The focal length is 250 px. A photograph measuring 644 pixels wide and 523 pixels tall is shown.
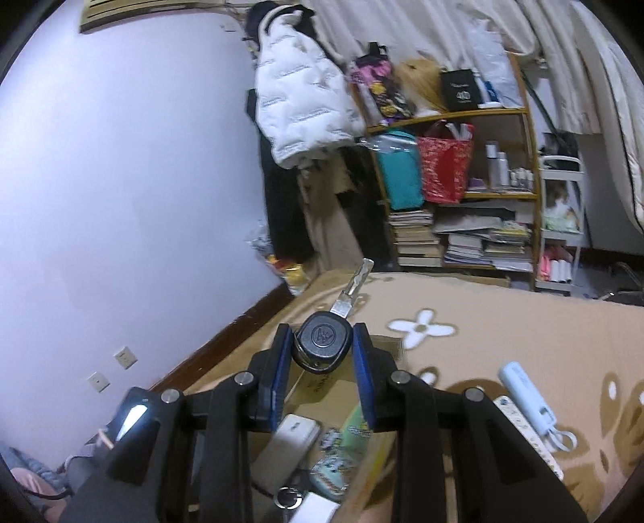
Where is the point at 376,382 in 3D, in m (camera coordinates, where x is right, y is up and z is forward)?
(0.018, -0.039, 0.075)

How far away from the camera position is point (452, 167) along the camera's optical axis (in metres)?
0.743

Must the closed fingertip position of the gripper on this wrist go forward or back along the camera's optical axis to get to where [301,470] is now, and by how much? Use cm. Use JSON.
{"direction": "forward", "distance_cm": 8.0}

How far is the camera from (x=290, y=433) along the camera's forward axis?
0.817ft

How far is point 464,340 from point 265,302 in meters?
1.147

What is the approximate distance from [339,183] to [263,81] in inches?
21.98

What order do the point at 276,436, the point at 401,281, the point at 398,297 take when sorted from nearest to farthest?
the point at 276,436
the point at 398,297
the point at 401,281

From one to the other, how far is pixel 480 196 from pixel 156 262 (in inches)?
53.81

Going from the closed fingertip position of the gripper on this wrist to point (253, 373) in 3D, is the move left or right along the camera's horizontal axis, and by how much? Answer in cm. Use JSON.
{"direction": "left", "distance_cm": 2.5}

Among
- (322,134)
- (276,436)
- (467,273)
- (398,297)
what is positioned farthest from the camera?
(467,273)

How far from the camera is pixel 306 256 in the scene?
1.166 m

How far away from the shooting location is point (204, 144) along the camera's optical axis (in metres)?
0.982

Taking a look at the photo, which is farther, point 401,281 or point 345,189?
point 345,189

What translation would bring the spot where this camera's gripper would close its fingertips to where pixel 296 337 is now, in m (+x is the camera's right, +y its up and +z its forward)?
(-0.013, 0.003, -0.014)

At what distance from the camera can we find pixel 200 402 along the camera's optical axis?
66mm

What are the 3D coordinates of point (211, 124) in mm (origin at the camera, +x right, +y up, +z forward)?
(-543, 697, 980)

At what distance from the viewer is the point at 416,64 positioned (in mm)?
679

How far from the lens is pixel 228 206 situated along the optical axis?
1.123 m

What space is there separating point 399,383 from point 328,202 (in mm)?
1060

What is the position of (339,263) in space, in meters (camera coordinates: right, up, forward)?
(0.084, 0.017, 1.208)

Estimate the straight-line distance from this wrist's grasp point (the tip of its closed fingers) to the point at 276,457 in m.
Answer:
0.203

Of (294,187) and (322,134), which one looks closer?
(322,134)

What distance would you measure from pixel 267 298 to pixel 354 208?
2.185 feet

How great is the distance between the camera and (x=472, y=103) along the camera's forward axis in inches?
24.66

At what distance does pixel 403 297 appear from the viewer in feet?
1.501

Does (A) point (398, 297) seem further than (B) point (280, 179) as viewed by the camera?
No

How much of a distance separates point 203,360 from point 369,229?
1.053 metres
